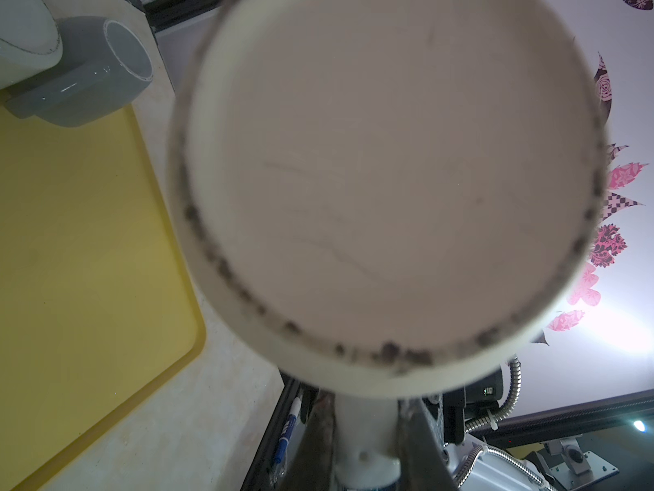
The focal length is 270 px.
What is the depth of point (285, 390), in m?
0.594
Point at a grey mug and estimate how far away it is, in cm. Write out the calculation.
Position in the image: (84, 71)
Edges: (51, 123), (124, 25)
Apparent span = √((124 − 51)² + (123 − 25)²) = 122 px
True span ≈ 11.9 cm
Depth = focal length × true span / apparent span = 270 × 11.9 / 122 = 26.3 cm
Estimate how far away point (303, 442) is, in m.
0.064
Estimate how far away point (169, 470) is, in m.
0.308
